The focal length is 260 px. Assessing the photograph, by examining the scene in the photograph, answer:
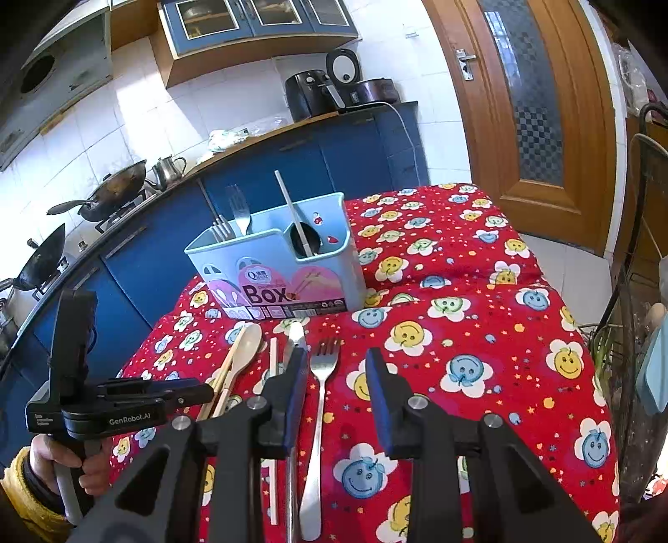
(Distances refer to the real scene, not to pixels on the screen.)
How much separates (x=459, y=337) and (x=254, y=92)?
59.40 inches

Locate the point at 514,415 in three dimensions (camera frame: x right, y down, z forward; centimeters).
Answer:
(11.8, 8.3, 12.3)

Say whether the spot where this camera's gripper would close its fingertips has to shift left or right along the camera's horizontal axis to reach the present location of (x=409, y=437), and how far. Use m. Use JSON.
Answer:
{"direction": "right", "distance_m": 0.022}

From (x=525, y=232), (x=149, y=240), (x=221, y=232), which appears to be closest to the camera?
(x=221, y=232)

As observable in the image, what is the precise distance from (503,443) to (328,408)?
146mm

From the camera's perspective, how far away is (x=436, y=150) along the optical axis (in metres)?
1.278

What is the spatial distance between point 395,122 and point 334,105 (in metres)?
0.333

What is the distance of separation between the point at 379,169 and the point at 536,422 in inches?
48.17

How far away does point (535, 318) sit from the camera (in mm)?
172

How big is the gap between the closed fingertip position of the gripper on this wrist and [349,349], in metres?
0.095

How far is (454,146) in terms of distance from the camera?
117.5 cm

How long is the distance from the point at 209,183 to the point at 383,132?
0.863 meters

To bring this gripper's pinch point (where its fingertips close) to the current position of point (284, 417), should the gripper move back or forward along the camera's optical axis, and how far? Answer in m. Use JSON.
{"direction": "back", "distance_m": 0.054}

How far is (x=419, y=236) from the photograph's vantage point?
33.1 cm

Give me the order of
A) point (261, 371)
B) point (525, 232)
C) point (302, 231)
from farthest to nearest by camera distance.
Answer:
point (525, 232)
point (302, 231)
point (261, 371)

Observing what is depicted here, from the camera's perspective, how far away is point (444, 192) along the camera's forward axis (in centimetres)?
43.4

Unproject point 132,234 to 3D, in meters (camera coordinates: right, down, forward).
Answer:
(-0.579, -0.160, 0.550)

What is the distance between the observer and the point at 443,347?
0.191m

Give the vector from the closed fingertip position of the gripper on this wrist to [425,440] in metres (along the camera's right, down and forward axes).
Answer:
(0.024, 0.006, -0.070)

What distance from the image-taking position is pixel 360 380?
0.192 meters

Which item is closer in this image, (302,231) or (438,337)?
(438,337)

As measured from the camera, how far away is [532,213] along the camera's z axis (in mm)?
1027

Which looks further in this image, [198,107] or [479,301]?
[198,107]

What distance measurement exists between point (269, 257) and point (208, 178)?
61.6 centimetres

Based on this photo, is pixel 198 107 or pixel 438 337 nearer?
pixel 438 337

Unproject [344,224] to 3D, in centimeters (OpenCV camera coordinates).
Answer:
(1.0, -7.0, 26.6)

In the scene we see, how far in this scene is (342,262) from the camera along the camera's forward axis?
23.9cm
